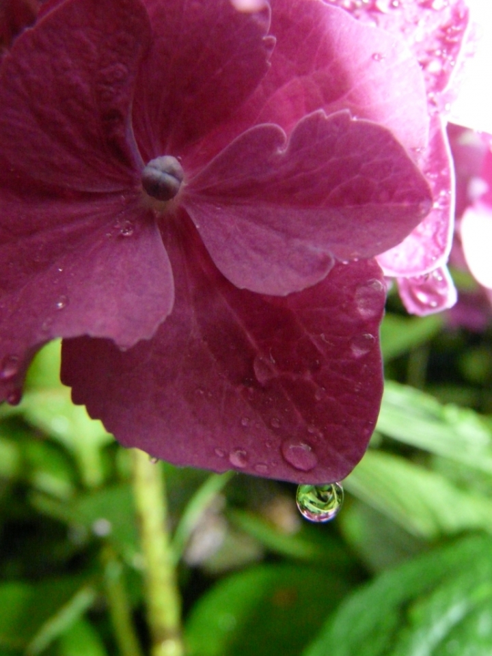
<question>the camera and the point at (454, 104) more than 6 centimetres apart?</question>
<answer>Yes.</answer>
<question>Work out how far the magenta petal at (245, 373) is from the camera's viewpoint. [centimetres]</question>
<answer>About 7.3 centimetres.</answer>
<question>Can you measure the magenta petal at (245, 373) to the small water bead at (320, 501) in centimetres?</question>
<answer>About 1.2 centimetres.</answer>
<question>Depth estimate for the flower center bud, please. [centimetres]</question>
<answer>About 7.0 centimetres.</answer>
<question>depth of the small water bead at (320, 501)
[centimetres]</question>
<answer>About 7.6 centimetres.</answer>
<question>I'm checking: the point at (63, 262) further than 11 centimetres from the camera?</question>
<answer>No.</answer>
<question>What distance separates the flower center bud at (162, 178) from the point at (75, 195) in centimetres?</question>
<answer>About 0.8 centimetres.</answer>
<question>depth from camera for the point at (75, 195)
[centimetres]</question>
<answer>About 7.4 centimetres.</answer>
